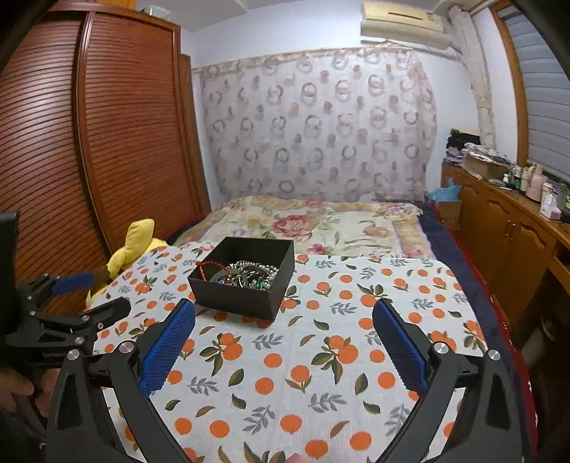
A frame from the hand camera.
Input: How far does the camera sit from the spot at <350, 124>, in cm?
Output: approx. 173.7 centimetres
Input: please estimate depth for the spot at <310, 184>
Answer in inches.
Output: approx. 82.5 inches
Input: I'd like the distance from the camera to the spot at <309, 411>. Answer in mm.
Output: approx. 169 millimetres
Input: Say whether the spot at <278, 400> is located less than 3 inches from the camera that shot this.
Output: no
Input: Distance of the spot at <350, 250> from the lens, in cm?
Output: approx. 92.4 centimetres
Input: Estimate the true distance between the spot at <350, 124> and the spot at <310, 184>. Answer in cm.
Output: approx. 70.5 centimetres
